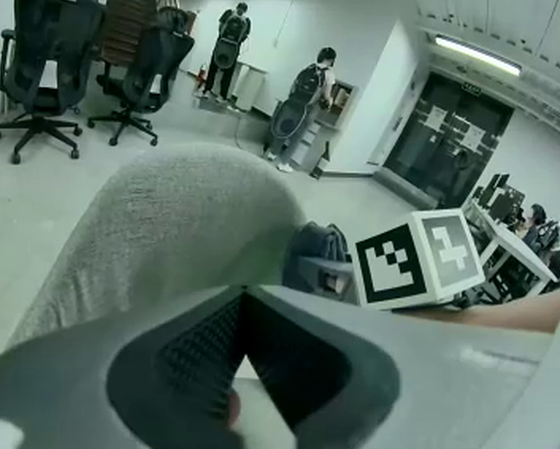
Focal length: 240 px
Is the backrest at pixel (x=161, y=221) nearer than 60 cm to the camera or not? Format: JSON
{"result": true}
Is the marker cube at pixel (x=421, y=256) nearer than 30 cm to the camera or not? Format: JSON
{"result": true}
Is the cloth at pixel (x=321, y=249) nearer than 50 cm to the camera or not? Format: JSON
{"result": true}
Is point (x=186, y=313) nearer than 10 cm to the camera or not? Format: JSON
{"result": true}
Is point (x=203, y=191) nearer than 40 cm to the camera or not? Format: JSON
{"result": true}
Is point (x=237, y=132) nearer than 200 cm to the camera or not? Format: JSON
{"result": false}
